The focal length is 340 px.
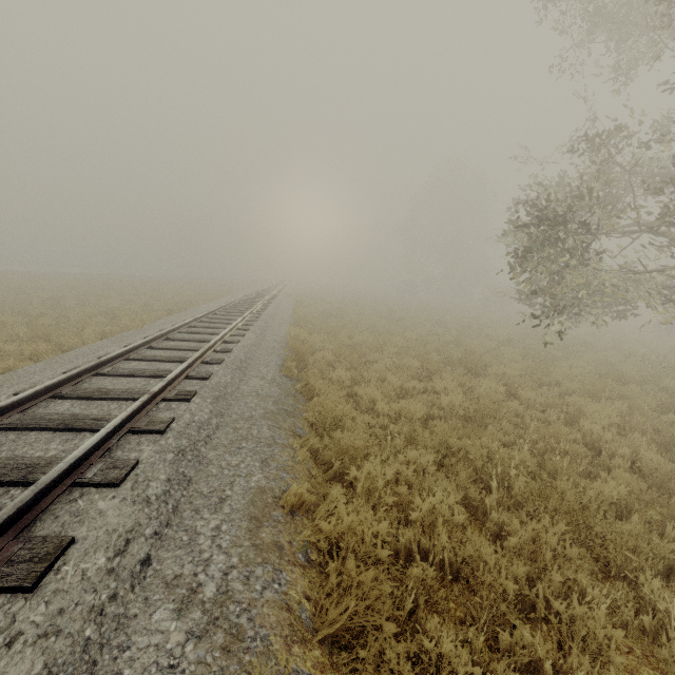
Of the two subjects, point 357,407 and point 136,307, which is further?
point 136,307

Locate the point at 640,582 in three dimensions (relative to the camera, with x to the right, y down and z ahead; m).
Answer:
(2.80, 2.27, 3.12)

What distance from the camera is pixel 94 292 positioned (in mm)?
20688

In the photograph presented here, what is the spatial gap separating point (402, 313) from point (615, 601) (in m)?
20.7

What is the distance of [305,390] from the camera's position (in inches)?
286

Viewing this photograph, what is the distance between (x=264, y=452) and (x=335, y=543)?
59.3 inches

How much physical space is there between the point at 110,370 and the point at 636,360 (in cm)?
1654

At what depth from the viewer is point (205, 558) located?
272 cm

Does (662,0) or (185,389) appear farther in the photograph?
(662,0)

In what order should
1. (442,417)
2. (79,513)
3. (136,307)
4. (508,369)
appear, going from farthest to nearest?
1. (136,307)
2. (508,369)
3. (442,417)
4. (79,513)

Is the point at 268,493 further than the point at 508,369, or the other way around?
the point at 508,369

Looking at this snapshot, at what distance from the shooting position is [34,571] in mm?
2270

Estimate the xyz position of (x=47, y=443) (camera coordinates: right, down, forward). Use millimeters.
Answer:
(-3319, 1215, 3869)

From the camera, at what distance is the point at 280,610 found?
8.09 feet

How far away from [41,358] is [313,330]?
9.03 metres

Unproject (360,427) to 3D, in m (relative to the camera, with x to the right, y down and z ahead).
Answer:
(0.37, 1.48, 5.55)

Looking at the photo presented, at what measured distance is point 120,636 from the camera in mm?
2111

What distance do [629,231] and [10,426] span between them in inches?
584

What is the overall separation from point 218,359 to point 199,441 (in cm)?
356

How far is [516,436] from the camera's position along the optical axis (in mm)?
6266

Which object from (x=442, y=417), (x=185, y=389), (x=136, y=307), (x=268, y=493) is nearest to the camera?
(x=268, y=493)

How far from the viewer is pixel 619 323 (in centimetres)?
3184
